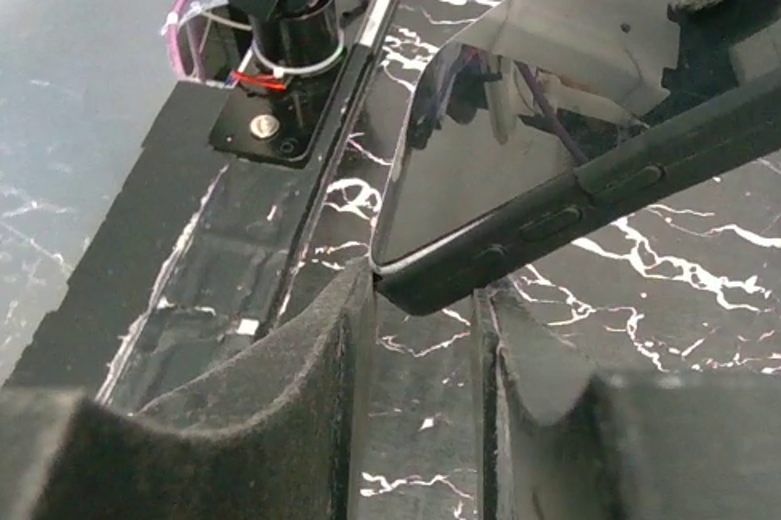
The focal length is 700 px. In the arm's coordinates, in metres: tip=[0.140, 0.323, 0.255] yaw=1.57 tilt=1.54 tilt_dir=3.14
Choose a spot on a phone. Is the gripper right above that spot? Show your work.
Phone: at (592, 100)
Where the gripper would land: (423, 276)
Gap right in the picture ≈ 0.025 m
Gap up in the picture ≈ 0.001 m
Picture right, in the arm's axes = (cos(yaw), sin(yaw)) = (cos(1.57), sin(1.57)) = (0.001, 1.000)
Picture up, in the arm's axes = (-sin(yaw), cos(yaw)) = (-1.000, 0.001)
Move = gap right × picture right + gap up × picture up = 0.025 × (0.001, 1.000) + 0.001 × (-1.000, 0.001) = (-0.001, 0.025) m
Goal = tip + move = (0.140, 0.323) + (-0.001, 0.025) = (0.139, 0.348) m
Length of the move = √((-0.001)² + 0.025²) = 0.025 m
Lined up (within 0.02 m)? 0.025 ≥ 0.02, so no
